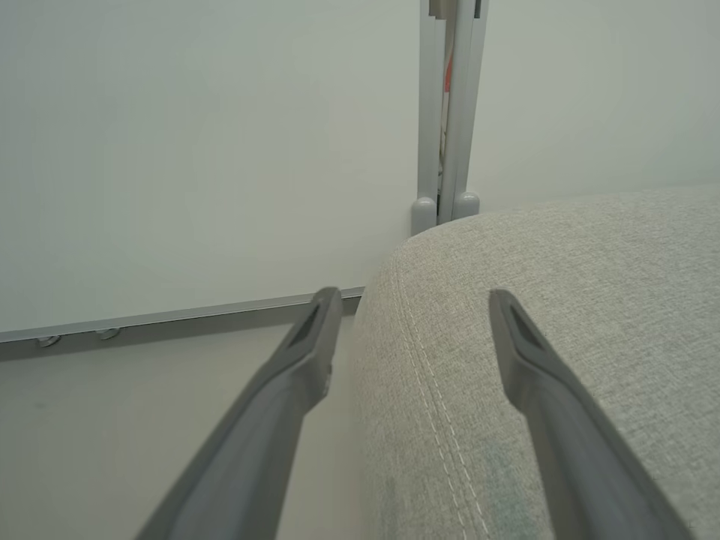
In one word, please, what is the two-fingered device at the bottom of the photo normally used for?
Grasping

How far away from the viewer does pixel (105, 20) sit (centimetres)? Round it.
41

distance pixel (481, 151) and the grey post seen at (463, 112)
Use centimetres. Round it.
7

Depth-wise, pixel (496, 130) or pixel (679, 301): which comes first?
pixel (679, 301)

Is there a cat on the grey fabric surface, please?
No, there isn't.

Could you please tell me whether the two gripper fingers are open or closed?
Open

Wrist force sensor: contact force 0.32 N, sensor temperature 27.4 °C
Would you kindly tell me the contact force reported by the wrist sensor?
The wrist sensor reports a contact force of 0.32 N.

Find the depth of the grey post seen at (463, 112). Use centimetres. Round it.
50

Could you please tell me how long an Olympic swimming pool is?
50 metres

